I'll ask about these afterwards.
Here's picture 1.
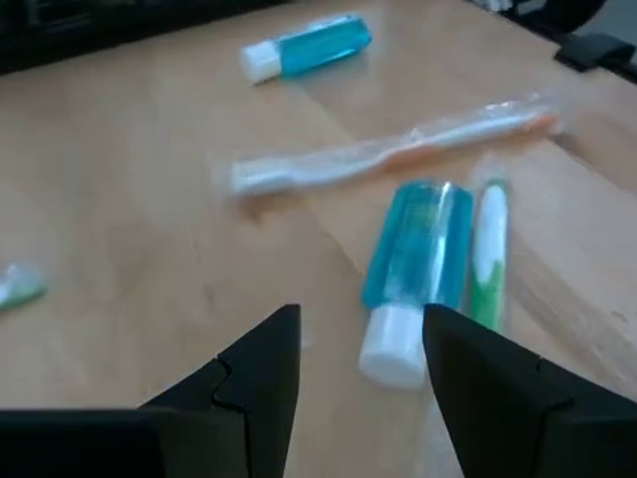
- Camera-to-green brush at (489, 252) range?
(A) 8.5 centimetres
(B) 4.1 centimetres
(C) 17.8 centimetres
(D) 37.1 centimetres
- (C) 17.8 centimetres
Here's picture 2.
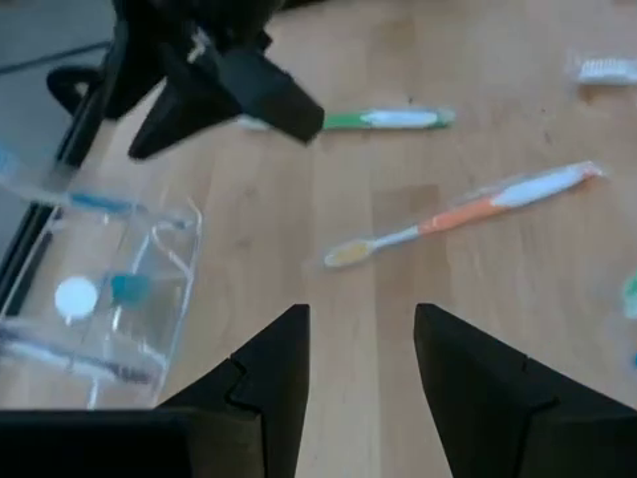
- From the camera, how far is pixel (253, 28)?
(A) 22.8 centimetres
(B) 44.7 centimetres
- (A) 22.8 centimetres
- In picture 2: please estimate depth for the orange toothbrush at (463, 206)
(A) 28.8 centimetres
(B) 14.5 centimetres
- (A) 28.8 centimetres
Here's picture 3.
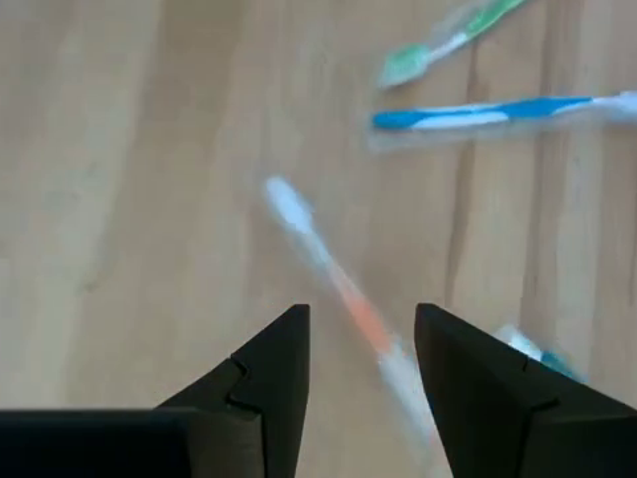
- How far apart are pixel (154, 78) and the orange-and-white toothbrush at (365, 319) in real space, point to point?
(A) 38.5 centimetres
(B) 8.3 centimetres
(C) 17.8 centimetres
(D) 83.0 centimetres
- (C) 17.8 centimetres
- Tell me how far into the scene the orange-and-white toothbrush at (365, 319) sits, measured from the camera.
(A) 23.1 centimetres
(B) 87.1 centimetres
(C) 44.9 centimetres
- (A) 23.1 centimetres
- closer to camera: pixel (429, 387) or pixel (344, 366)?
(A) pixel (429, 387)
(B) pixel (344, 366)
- (A) pixel (429, 387)
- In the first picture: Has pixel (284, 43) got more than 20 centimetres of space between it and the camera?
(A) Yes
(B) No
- (A) Yes
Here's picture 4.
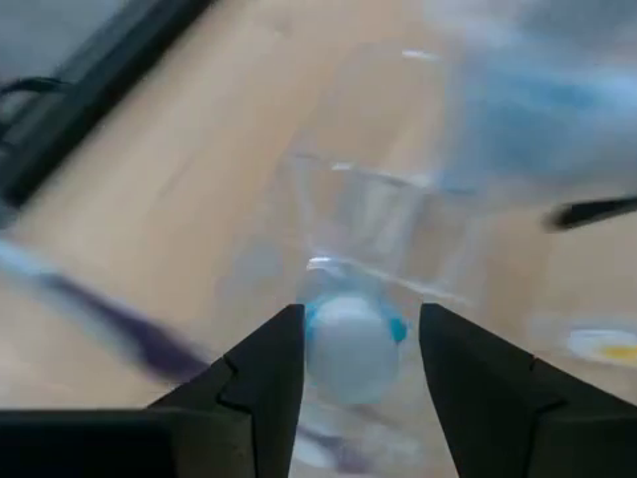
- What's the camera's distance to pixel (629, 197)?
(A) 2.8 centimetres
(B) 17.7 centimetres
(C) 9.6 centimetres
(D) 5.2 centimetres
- (C) 9.6 centimetres
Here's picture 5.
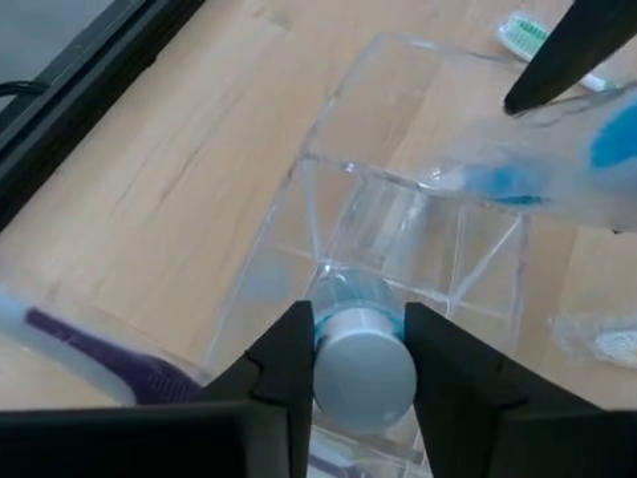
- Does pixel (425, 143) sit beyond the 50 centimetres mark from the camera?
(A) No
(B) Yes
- (A) No
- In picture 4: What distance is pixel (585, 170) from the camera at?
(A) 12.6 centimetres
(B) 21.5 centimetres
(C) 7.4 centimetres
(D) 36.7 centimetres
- (B) 21.5 centimetres
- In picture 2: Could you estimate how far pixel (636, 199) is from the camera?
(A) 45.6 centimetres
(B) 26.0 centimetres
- (B) 26.0 centimetres
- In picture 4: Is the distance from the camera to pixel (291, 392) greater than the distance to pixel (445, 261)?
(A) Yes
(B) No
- (B) No
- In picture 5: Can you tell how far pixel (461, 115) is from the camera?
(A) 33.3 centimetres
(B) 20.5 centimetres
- (B) 20.5 centimetres
